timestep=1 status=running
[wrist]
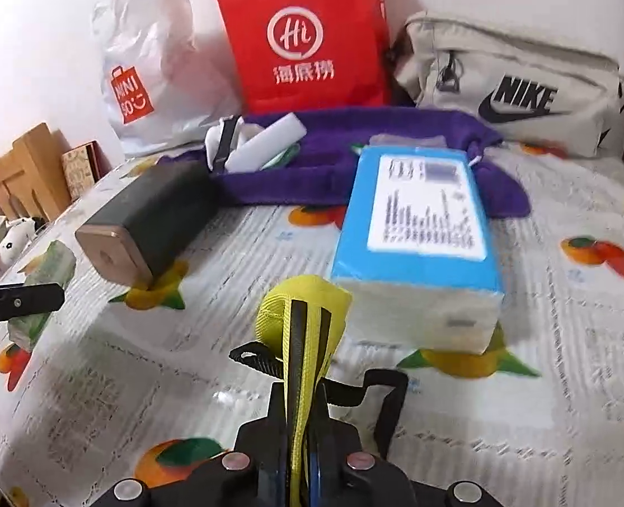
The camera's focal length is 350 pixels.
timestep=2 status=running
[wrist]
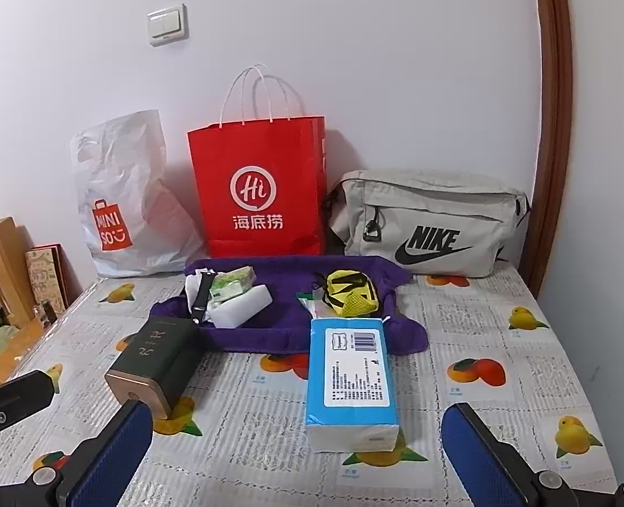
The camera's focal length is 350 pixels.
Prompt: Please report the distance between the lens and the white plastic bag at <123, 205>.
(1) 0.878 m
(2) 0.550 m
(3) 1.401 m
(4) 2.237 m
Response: (2) 0.550 m

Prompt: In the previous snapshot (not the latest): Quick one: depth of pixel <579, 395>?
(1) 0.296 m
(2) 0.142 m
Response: (2) 0.142 m

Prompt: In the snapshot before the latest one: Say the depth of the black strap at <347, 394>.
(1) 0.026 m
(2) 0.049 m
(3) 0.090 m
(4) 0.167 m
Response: (4) 0.167 m

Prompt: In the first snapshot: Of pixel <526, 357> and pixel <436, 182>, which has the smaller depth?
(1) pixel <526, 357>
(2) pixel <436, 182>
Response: (1) pixel <526, 357>

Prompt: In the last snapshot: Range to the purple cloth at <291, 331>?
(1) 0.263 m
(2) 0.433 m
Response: (2) 0.433 m

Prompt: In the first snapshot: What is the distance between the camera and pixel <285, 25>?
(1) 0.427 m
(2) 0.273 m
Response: (1) 0.427 m

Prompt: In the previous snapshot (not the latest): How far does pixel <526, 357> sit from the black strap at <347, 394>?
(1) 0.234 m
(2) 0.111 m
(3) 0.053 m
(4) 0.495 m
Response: (2) 0.111 m

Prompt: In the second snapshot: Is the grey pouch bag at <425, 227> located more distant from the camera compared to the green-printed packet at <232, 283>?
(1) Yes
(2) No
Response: (1) Yes

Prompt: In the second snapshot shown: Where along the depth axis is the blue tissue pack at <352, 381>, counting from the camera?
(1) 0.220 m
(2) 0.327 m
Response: (2) 0.327 m

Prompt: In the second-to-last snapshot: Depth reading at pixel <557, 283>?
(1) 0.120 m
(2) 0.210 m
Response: (2) 0.210 m

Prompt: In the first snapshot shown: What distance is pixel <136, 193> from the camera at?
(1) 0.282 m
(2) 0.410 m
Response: (1) 0.282 m

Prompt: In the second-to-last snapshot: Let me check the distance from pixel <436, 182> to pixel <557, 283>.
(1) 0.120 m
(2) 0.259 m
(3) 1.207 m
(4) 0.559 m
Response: (1) 0.120 m

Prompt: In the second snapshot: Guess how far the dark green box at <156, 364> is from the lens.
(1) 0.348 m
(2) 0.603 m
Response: (1) 0.348 m

